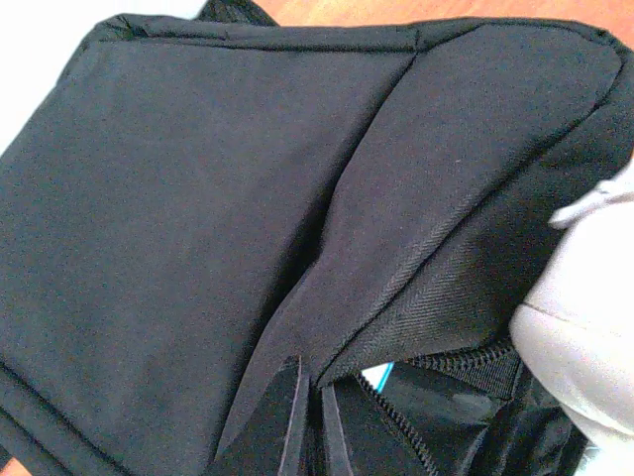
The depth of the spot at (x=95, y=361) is 248 millimeters.
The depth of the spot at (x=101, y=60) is 328 millimeters.
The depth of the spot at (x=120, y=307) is 254 millimeters.
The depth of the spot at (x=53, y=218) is 292 millimeters.
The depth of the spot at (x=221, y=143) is 272 millimeters.
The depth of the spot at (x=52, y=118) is 318 millimeters.
